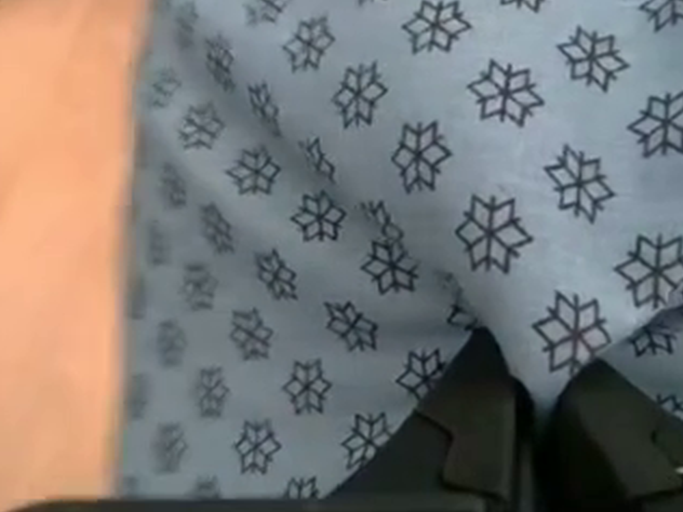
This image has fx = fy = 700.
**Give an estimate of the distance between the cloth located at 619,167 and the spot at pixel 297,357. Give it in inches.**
About 2.3 in apart.

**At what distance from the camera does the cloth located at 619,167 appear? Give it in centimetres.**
The depth is 9.2 cm.

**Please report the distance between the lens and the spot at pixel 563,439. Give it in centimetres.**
Its depth is about 7.6 cm.

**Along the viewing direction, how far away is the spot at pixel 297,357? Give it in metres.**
Maybe 0.117 m.

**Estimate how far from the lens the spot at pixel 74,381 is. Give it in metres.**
The camera is 0.366 m from the spot at pixel 74,381.

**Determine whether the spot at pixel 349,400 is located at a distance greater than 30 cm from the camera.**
No.

